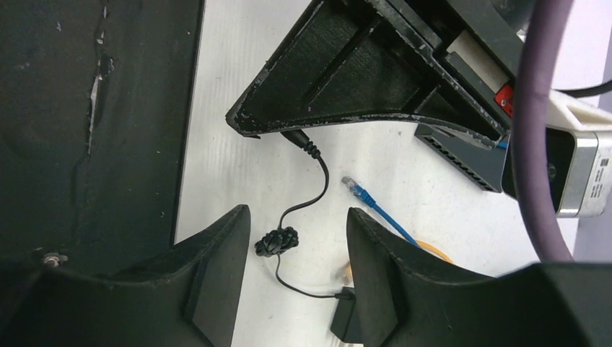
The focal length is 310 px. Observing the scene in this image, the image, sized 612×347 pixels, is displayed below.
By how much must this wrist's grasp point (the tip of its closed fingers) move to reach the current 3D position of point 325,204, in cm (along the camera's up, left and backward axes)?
(-1.3, -2.4, -16.4)

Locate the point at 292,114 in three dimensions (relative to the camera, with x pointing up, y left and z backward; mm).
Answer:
(27, 5, -145)

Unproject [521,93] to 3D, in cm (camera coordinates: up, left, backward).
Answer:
(1.9, -5.3, -7.5)

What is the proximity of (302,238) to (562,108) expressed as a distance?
0.744ft

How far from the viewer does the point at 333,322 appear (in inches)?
13.02

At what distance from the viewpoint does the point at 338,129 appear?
312mm

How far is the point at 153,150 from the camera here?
236 mm

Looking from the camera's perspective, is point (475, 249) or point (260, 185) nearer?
point (260, 185)

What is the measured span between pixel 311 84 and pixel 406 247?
82 mm

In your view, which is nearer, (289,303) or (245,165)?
(245,165)

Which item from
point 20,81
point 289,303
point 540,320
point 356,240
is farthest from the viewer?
point 289,303

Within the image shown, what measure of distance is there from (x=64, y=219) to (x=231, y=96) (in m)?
0.149

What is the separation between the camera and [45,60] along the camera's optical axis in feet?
0.655

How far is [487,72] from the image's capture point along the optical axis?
12.4cm

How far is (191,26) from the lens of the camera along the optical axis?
0.240m

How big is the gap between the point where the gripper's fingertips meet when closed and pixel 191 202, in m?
0.136

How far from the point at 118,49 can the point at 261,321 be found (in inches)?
10.02

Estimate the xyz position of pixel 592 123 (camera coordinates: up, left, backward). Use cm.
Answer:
(2.1, -12.4, -13.3)

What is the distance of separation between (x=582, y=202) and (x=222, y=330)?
0.166 m

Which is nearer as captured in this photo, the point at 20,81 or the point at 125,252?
the point at 20,81

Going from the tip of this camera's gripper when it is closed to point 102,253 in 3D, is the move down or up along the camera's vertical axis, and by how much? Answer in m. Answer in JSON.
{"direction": "down", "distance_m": 0.040}

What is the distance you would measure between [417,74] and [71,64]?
0.716 feet

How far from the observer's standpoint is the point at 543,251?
0.276 feet

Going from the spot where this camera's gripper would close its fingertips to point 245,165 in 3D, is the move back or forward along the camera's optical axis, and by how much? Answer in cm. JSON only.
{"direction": "forward", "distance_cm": 12.2}

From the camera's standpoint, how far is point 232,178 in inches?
10.50

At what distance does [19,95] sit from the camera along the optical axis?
7.70 inches

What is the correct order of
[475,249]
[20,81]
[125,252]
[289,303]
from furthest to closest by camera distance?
1. [475,249]
2. [289,303]
3. [125,252]
4. [20,81]
